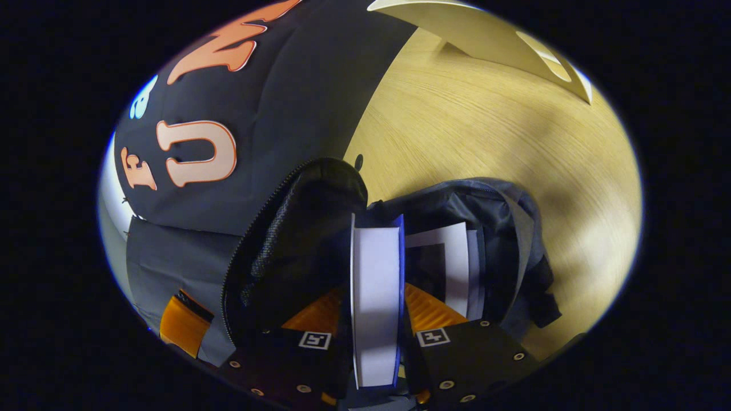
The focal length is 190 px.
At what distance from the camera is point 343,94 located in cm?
43.1

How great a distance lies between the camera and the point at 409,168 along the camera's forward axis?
32.5cm

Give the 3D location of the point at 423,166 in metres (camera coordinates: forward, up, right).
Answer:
(0.292, 0.083, 0.095)

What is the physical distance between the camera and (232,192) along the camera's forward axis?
21.76 inches

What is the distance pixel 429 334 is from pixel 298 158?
0.62 meters

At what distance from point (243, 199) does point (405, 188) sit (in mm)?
612

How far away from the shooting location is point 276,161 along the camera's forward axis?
53.6 centimetres

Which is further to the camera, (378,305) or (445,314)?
(378,305)

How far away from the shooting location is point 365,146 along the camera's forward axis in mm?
493

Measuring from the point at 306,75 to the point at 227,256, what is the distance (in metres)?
0.83

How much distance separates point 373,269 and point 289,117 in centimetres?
51.8

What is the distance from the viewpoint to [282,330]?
65 mm

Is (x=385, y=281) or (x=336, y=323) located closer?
(x=336, y=323)

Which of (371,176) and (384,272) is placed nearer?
(384,272)

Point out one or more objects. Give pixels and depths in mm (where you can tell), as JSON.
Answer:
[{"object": "blue-covered book", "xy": [374, 302], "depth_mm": 110}, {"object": "wooden table", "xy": [491, 137], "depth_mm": 174}, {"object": "grey schoolbag", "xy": [508, 228]}]

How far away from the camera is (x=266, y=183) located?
1.951ft

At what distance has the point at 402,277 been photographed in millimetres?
116

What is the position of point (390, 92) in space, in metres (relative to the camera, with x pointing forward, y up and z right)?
(0.383, 0.348, 0.061)
